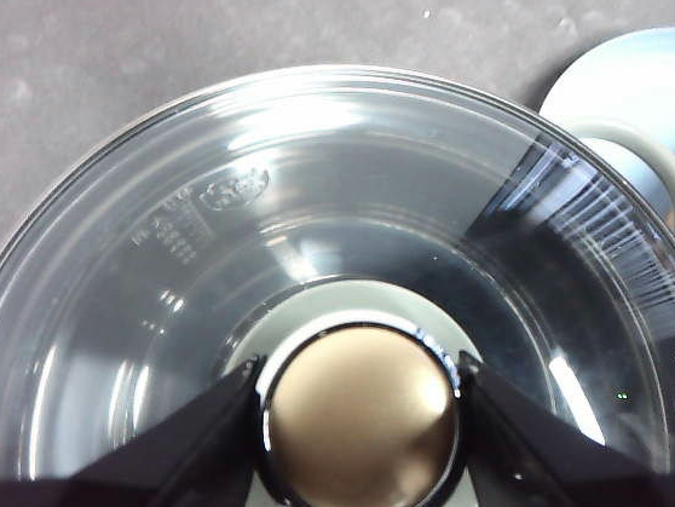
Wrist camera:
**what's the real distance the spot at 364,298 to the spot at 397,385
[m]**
Looks like 0.030 m.

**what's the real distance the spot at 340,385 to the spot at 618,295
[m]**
Looks like 0.111 m.

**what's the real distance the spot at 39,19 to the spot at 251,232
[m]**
Looks like 0.295 m.

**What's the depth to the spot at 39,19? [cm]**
It's about 37.4 cm away.

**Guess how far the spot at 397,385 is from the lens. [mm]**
Estimated at 102 mm.

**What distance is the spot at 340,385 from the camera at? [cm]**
Maybe 10.3 cm.

